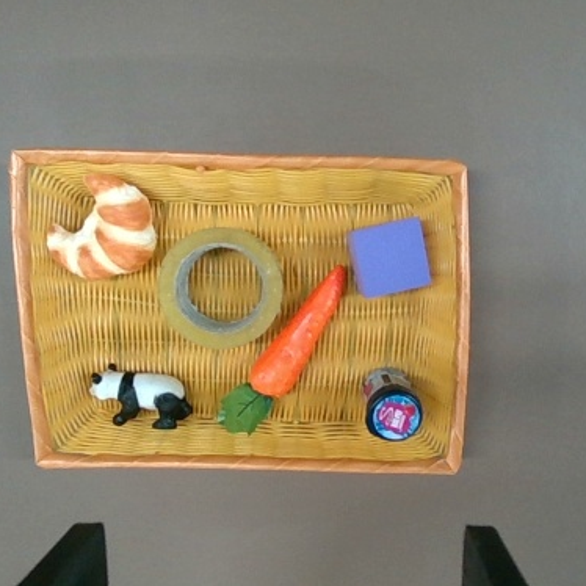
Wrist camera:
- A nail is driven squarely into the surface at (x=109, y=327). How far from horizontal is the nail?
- ~84°
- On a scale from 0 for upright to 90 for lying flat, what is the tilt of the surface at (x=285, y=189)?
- ~27°
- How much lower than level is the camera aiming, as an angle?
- ~85°
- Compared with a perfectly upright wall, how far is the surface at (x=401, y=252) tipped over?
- ~89°
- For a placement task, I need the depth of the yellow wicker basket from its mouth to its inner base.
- ~7 centimetres
